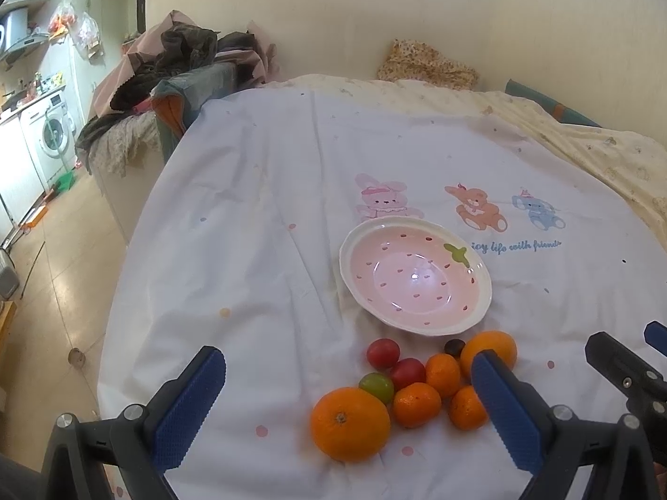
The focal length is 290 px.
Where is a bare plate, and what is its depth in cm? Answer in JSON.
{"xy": [480, 311], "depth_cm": 31.2}
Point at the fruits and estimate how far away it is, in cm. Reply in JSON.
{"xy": [420, 388], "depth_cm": 23.1}
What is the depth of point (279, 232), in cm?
38.2
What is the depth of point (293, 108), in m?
0.655
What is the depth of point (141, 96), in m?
0.531
